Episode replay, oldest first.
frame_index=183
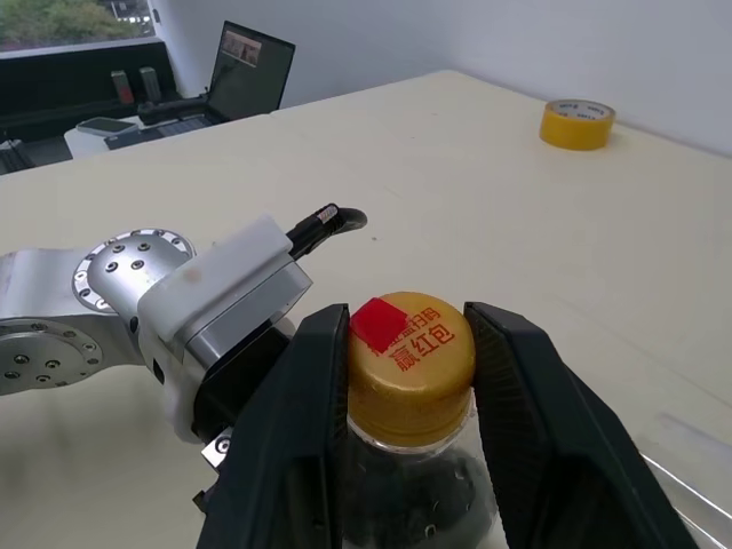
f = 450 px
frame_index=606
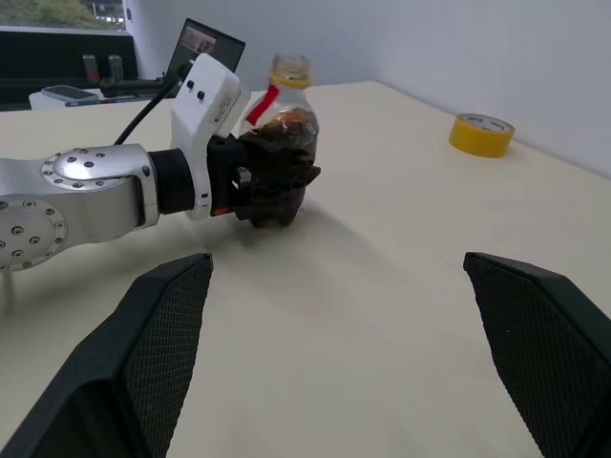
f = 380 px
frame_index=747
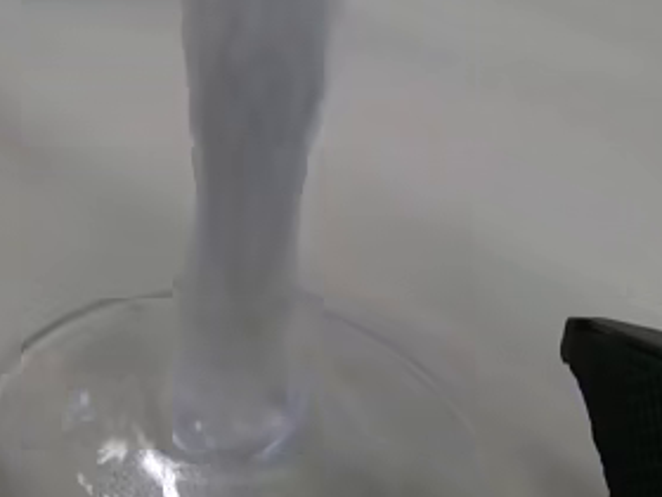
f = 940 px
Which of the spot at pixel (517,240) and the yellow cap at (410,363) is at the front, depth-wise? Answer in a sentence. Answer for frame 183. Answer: Looking at the spot at pixel (517,240) and the yellow cap at (410,363), the camera sits closer to the yellow cap at (410,363).
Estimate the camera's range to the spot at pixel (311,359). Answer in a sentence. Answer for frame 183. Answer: The camera sees the spot at pixel (311,359) at a depth of 7.2 cm.
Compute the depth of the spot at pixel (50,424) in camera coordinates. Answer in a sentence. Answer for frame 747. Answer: The camera is separated from the spot at pixel (50,424) by 12.5 cm.
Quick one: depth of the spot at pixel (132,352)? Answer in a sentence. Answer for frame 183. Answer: The z-distance from the camera to the spot at pixel (132,352) is 21.0 cm.
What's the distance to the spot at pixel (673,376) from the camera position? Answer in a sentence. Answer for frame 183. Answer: The photo places the spot at pixel (673,376) at a depth of 30.0 cm.
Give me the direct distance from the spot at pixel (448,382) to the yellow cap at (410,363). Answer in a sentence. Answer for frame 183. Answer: In the real scene, the spot at pixel (448,382) and the yellow cap at (410,363) are separated by 0.8 cm, point to point.
